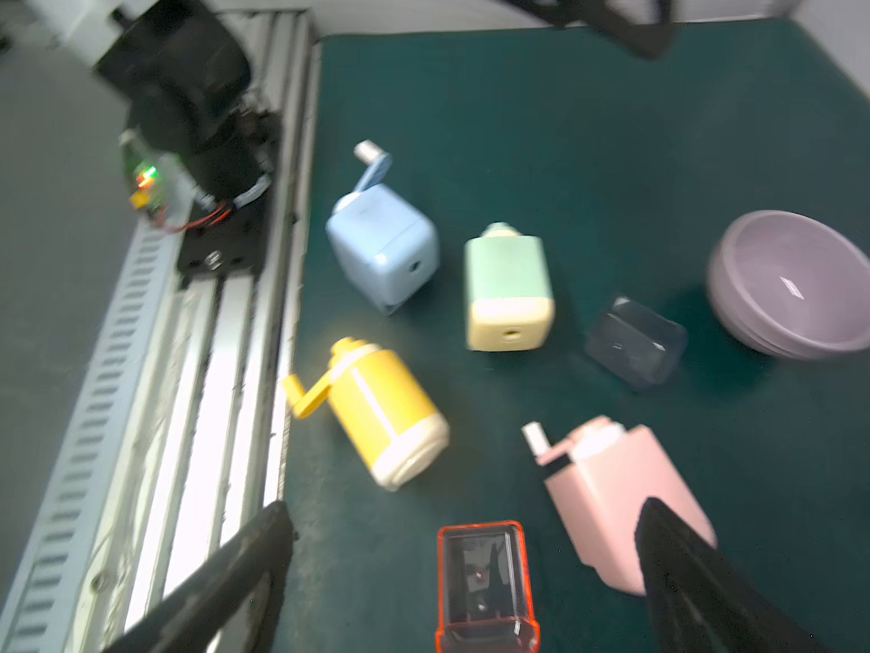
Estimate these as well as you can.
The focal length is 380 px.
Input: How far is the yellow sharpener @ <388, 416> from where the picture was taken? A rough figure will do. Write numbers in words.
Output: Twenty-two centimetres
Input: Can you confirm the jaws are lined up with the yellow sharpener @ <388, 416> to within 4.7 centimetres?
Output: No
